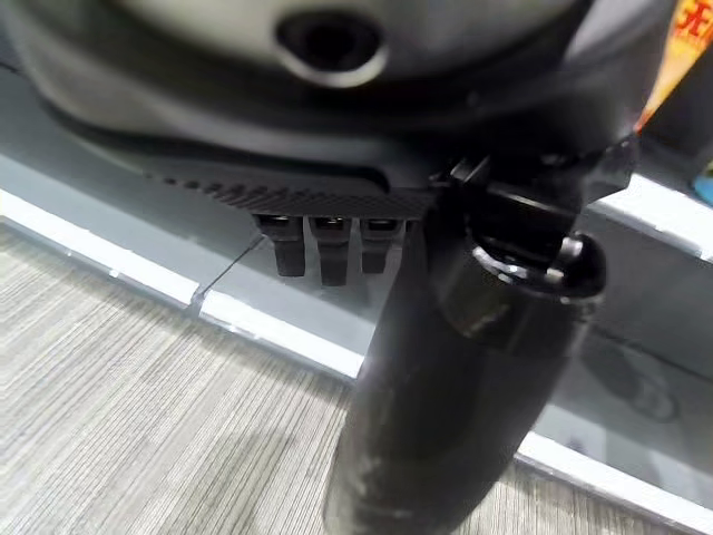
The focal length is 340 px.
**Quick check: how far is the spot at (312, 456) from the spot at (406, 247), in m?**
0.543 m.

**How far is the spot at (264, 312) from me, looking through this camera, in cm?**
50.6 cm.

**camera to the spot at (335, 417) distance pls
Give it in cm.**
56.6 cm.

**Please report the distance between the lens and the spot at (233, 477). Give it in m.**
0.480 m.

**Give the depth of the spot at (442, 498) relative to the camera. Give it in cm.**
6.7 cm.

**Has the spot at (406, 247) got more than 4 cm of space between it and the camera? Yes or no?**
Yes.

